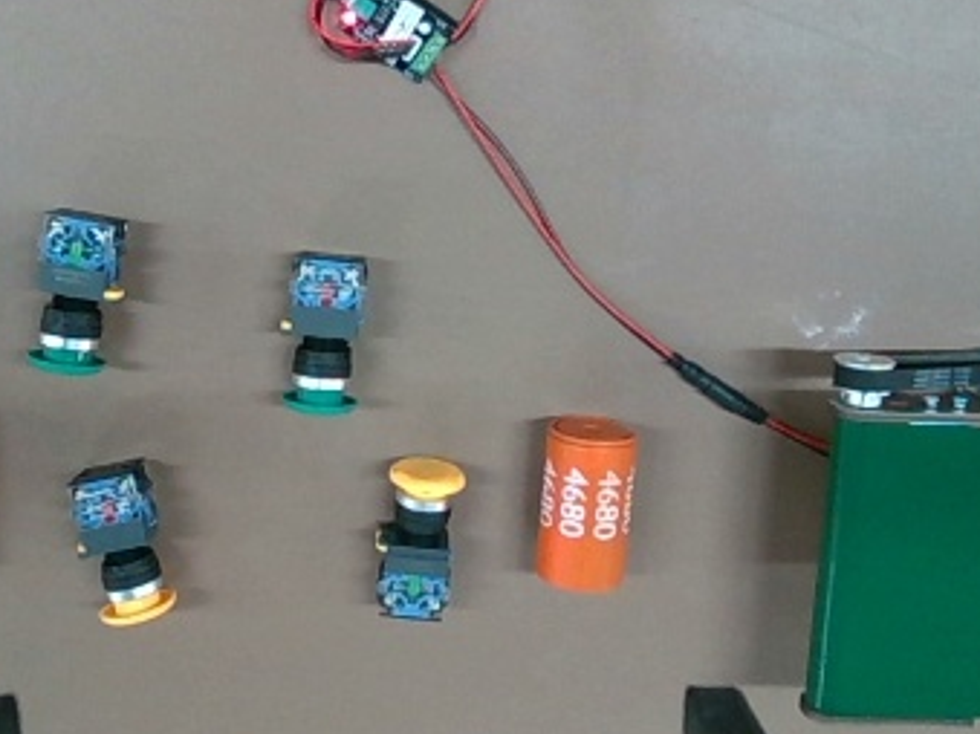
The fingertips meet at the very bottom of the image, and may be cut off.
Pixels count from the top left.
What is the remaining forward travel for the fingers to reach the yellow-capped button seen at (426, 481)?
0.39 m.
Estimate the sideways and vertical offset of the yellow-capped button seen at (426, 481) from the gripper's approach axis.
0.01 m to the right and 0.07 m down.
